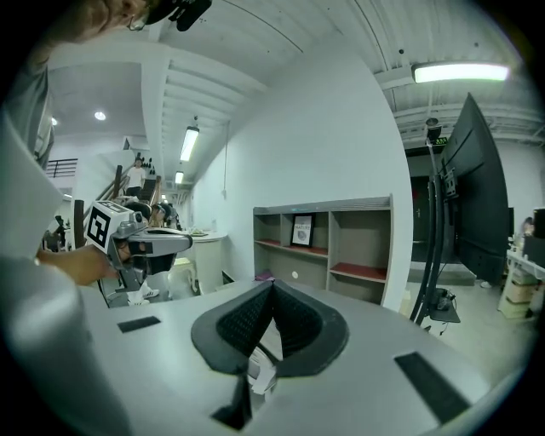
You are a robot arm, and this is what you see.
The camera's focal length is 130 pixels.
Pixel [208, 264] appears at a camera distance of 4 feet.
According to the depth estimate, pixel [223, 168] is 6 feet from the camera.
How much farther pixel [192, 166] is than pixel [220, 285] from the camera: 7 feet.
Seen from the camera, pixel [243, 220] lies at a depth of 5 feet.
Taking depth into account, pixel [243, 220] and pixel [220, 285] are 3 feet apart.
